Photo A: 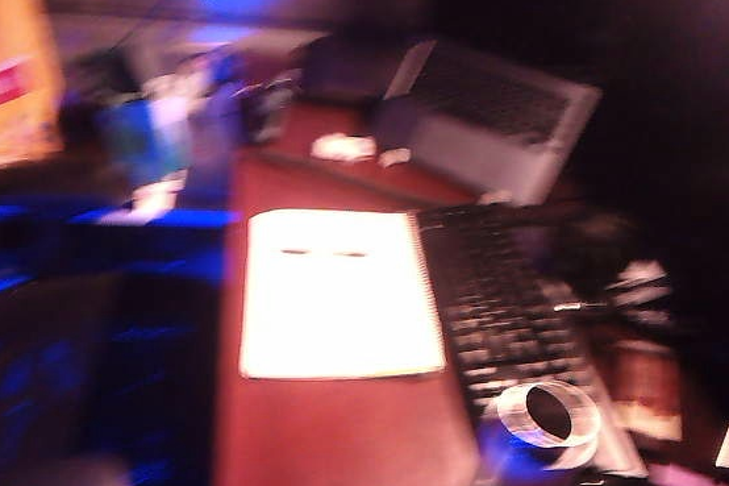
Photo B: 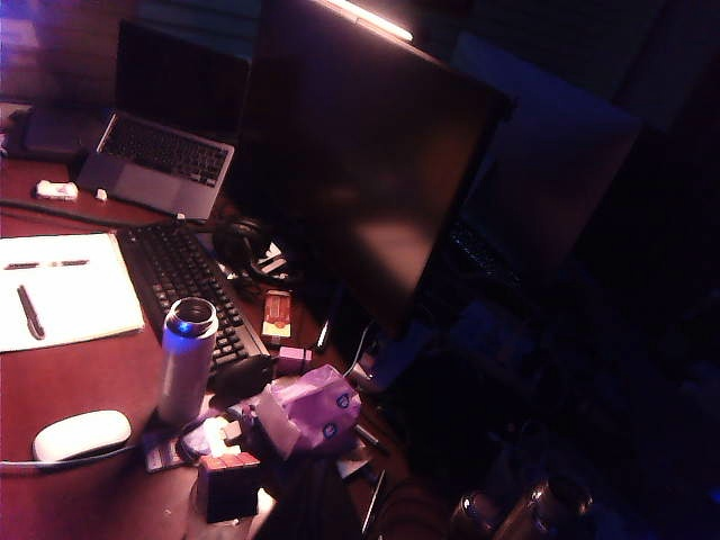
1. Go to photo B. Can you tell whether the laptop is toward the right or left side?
Left.
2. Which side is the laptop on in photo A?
Right.
